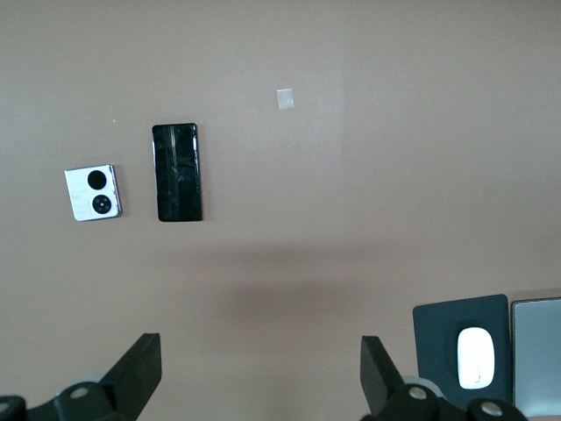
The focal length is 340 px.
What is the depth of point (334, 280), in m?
0.575
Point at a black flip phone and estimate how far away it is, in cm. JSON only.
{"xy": [176, 144], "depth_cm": 54.4}
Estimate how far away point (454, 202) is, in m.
0.554
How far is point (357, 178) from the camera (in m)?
0.552
